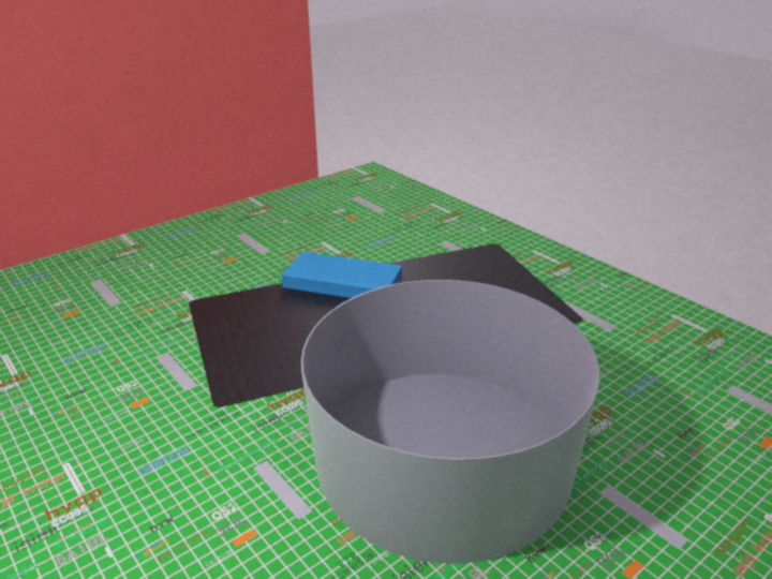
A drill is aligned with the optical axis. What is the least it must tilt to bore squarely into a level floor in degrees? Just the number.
59
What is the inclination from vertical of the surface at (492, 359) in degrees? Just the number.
3
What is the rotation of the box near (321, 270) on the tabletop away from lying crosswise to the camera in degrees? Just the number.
17
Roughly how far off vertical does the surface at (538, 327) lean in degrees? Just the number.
2
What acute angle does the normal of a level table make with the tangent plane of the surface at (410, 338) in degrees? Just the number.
3
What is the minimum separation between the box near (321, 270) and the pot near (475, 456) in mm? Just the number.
139
